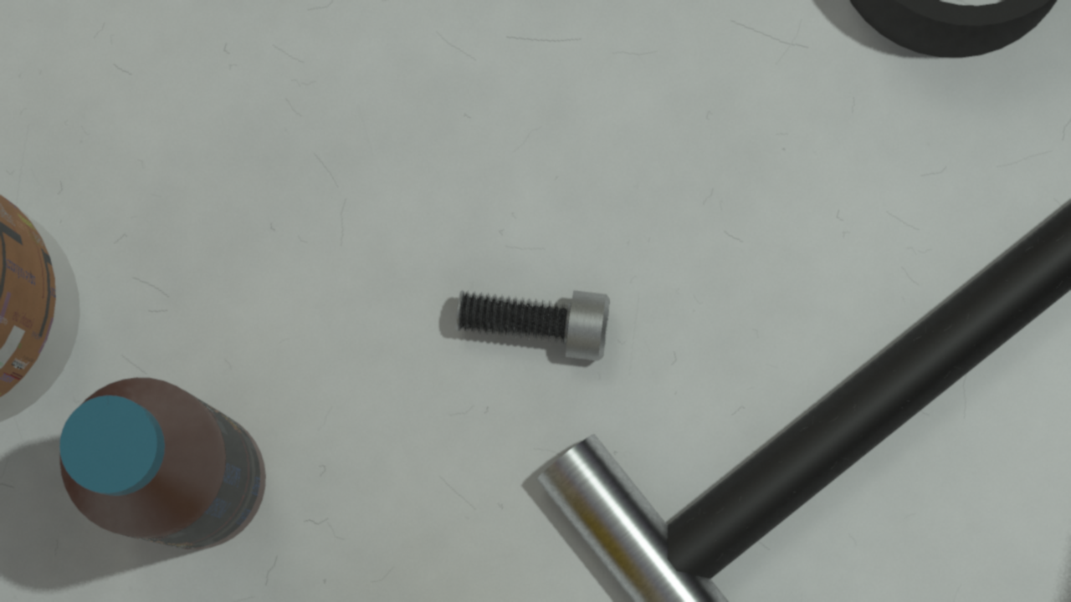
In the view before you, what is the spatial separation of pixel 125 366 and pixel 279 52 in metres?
0.133

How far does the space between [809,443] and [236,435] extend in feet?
0.671

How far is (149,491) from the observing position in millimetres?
750

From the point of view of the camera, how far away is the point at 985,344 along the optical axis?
86.3 centimetres

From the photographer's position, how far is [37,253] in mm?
837

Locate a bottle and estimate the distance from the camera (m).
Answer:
(161, 465), 0.747 m

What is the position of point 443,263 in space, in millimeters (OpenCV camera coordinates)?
(-35, -14, 896)

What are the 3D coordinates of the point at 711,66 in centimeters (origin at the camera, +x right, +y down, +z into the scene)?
(6.7, -8.9, 90.4)

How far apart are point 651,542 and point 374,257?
15.1 centimetres

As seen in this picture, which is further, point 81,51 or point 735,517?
point 81,51

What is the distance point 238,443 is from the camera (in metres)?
0.830

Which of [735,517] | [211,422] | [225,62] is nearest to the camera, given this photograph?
[211,422]

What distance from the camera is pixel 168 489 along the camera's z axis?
29.79 inches

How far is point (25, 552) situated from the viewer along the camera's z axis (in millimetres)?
885

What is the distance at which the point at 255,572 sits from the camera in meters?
0.881

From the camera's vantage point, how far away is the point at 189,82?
0.909 meters

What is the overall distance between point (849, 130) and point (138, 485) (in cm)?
31.6

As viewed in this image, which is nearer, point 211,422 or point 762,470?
point 211,422
